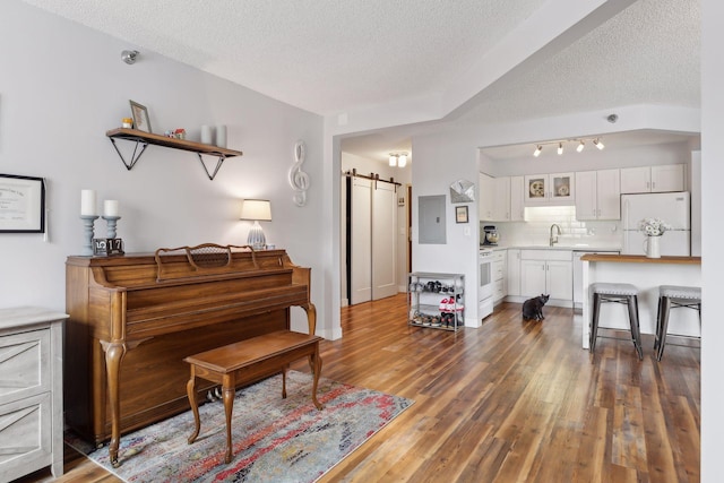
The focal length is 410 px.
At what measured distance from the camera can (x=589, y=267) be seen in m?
4.36

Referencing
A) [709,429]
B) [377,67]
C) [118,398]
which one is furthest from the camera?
[377,67]

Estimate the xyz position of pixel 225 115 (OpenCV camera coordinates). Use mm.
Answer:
(-1162, -1070, 3480)

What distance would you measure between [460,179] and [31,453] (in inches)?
187

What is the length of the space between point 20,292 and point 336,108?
3.14 meters

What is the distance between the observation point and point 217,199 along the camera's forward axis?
3.43 metres

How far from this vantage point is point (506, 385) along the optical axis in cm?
321

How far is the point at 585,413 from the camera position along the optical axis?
2.70 meters

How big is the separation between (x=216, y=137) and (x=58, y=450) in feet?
7.44

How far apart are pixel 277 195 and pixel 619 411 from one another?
328cm

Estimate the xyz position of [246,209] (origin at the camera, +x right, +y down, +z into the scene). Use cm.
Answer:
(-100, -27, 352)

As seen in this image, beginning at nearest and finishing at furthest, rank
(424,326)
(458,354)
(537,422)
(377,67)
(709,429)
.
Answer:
(709,429), (537,422), (377,67), (458,354), (424,326)

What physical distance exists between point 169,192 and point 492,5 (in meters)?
2.53

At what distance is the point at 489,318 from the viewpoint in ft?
18.7

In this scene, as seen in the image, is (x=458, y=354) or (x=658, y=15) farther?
(x=458, y=354)

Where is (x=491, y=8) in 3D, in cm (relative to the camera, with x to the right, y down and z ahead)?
(76, -137, 239)

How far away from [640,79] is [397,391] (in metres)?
3.31

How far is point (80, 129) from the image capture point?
2.58 metres

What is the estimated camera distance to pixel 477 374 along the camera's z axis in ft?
11.3

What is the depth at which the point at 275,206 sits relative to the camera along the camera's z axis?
401 centimetres

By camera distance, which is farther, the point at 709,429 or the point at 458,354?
the point at 458,354

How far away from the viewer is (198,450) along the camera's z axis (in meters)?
2.27

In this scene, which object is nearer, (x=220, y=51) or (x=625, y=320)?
(x=220, y=51)
